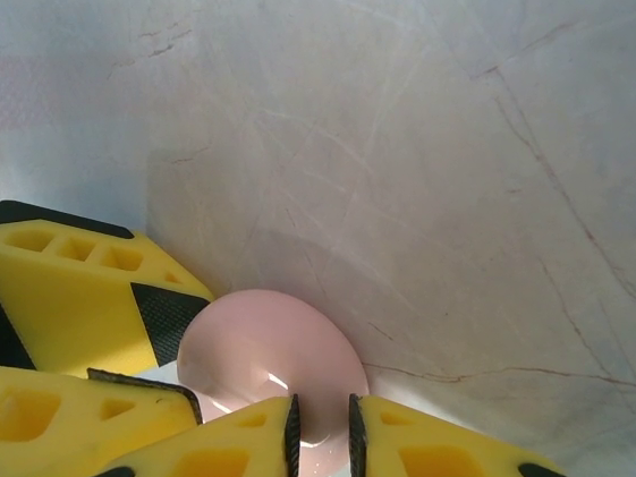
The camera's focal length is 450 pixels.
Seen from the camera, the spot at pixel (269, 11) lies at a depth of 9.0 cm.
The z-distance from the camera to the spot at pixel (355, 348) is 10.4 cm.
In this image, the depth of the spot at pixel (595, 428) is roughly 7.7 cm.
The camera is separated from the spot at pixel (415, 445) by 6.8 cm.
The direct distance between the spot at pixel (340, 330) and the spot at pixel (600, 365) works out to 5.2 cm.
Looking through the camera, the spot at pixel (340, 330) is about 10.5 cm away.
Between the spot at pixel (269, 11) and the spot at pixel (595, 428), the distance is 9.9 cm.
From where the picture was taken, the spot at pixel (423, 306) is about 9.0 cm away.
